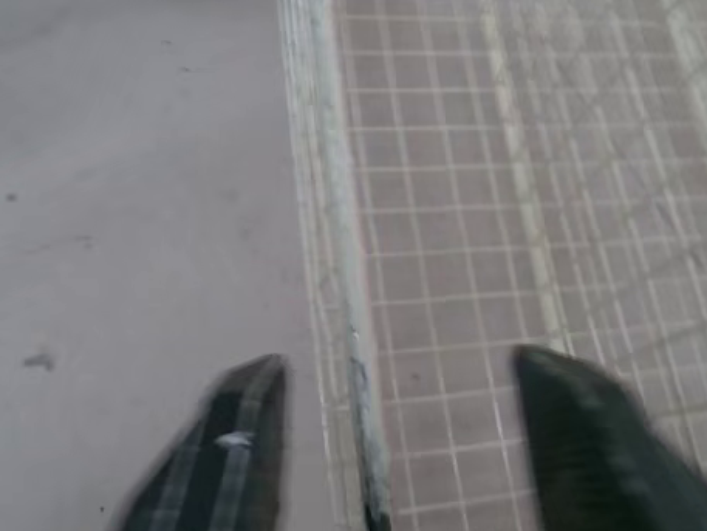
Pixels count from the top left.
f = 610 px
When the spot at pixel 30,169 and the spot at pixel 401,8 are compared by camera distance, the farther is the spot at pixel 401,8.
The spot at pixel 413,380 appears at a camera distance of 184 mm.
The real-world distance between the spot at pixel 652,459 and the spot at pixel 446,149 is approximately 160 mm.
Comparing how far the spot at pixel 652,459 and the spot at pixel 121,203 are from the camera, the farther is the spot at pixel 121,203.
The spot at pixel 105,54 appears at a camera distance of 205 mm.
